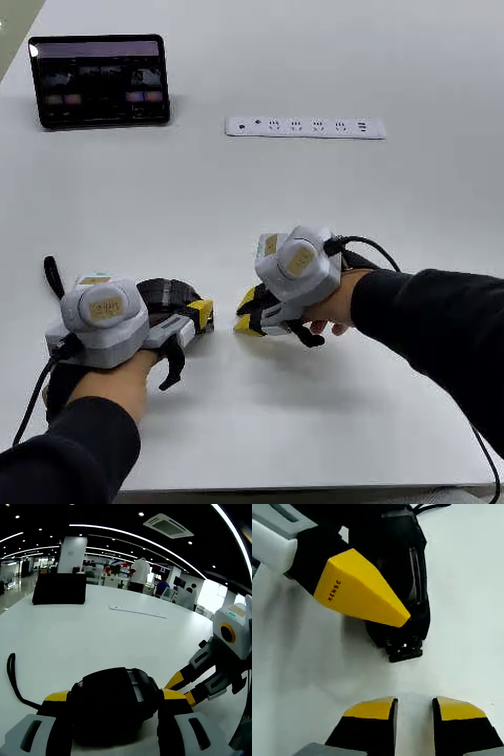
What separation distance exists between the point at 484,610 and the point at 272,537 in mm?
160

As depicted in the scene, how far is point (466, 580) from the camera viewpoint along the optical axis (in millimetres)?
179

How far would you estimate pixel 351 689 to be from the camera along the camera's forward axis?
145 mm

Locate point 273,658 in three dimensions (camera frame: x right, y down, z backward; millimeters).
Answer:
(-94, 28, -170)

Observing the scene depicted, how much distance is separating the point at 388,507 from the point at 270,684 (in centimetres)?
16.1

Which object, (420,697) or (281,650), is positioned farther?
(281,650)

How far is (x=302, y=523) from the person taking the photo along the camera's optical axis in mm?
89

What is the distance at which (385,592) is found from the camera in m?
0.102

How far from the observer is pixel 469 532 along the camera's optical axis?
0.219m

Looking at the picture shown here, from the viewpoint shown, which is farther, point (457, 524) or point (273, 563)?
point (457, 524)

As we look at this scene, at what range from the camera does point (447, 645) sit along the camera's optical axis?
0.488ft

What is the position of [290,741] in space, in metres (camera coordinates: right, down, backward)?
(-0.066, 0.083, -0.128)

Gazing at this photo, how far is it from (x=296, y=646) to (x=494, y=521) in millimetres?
289

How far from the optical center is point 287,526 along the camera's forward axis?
3.21 inches

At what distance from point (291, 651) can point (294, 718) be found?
0.057 meters

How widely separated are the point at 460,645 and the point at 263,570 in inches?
10.23

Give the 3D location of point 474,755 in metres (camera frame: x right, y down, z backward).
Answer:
(0.030, 0.045, -0.057)

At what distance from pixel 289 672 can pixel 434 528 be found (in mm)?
230

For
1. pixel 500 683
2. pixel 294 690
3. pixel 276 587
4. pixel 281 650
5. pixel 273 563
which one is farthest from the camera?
pixel 276 587

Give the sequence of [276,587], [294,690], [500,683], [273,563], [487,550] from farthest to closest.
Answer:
[276,587], [487,550], [294,690], [500,683], [273,563]

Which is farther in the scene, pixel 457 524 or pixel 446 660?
pixel 457 524

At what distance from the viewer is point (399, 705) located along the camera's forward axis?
0.132 m

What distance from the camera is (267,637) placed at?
0.602 ft
